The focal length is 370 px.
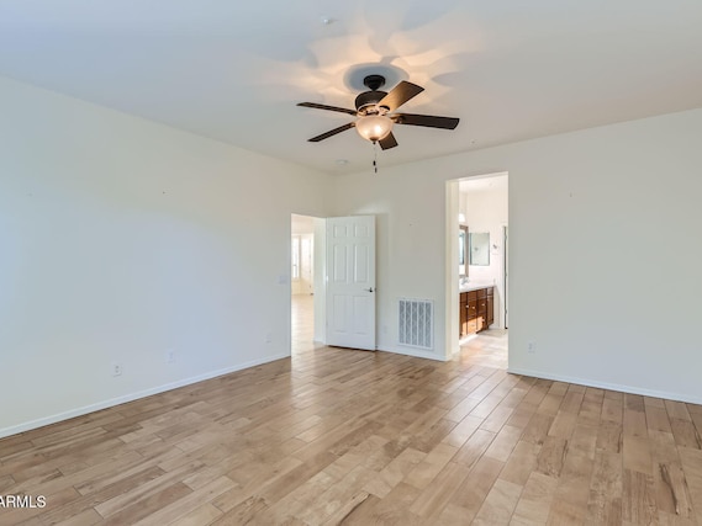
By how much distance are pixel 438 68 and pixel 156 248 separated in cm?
311

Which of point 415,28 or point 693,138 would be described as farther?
point 693,138

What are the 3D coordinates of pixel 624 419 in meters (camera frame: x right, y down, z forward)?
(2.28, 1.31, 3.11)

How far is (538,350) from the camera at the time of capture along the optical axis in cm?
423

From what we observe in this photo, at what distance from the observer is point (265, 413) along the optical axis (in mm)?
3248

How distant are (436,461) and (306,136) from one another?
10.9 feet

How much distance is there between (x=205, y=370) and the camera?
422 centimetres

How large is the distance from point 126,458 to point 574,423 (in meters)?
3.39

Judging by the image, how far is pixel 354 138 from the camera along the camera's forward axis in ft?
13.6

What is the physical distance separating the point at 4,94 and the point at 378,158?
3705 millimetres

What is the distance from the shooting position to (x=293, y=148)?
4542 mm

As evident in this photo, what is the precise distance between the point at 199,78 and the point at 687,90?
392 cm

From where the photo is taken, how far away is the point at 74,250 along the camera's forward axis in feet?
10.6

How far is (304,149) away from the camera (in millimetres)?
4589

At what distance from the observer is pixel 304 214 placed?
5596 millimetres

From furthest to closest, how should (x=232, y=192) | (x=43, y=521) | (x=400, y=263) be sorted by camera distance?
(x=400, y=263), (x=232, y=192), (x=43, y=521)

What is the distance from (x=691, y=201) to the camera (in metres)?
3.47

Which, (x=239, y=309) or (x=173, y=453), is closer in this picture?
(x=173, y=453)

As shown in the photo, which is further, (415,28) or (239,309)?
(239,309)

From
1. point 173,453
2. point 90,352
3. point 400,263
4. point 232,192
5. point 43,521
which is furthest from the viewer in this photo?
point 400,263

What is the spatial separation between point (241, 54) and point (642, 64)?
2.80 meters

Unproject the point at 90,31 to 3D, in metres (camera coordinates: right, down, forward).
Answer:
(-1.59, -1.41, 2.26)

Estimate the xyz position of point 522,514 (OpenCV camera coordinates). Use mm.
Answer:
(897, 1318, 1947)
